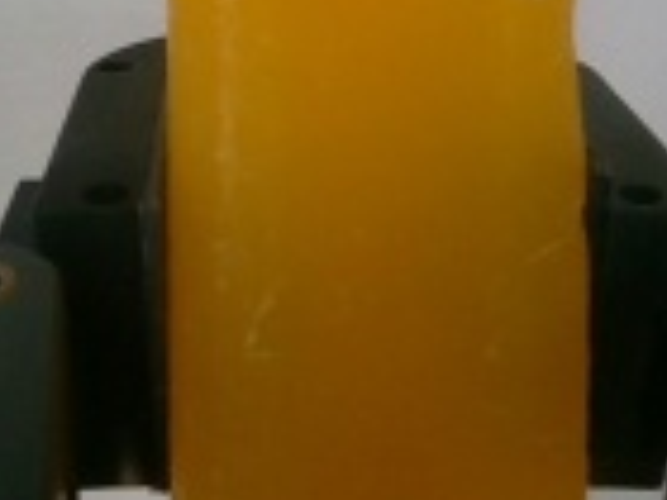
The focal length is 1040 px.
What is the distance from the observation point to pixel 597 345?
8.5 centimetres

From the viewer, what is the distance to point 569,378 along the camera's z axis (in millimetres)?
81

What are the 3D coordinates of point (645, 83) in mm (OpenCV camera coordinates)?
(55, -30, 184)

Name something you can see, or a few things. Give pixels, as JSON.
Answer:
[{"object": "block", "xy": [373, 154]}]

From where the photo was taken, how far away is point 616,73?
18.3 centimetres

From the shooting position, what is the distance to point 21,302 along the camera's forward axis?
75 millimetres

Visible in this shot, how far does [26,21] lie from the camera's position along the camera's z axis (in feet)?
0.572

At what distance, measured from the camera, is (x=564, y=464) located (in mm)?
81

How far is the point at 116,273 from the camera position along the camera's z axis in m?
0.082

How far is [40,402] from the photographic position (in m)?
0.065

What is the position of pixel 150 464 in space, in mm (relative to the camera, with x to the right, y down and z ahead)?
(-15, 17, 85)
